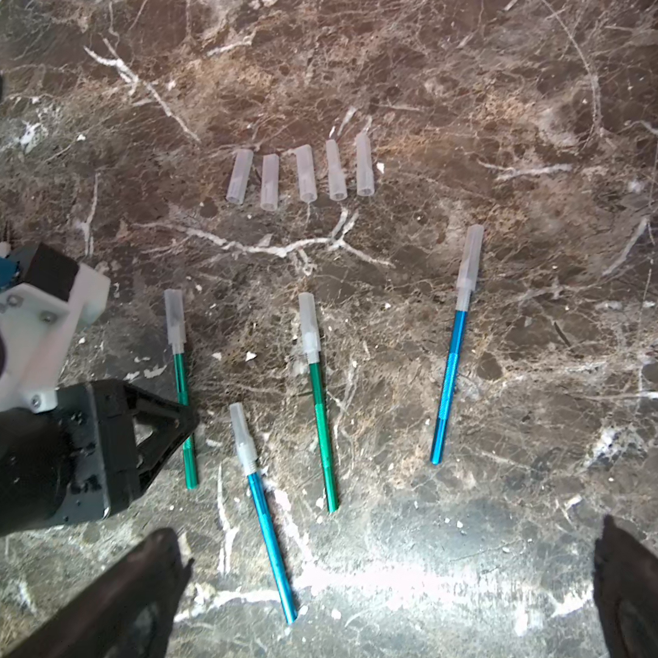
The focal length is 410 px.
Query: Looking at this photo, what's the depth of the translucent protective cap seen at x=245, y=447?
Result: roughly 29.3 cm
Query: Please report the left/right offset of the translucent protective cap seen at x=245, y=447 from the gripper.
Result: 10.0 cm left
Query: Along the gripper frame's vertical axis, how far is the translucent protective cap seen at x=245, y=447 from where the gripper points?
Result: 12.2 cm down
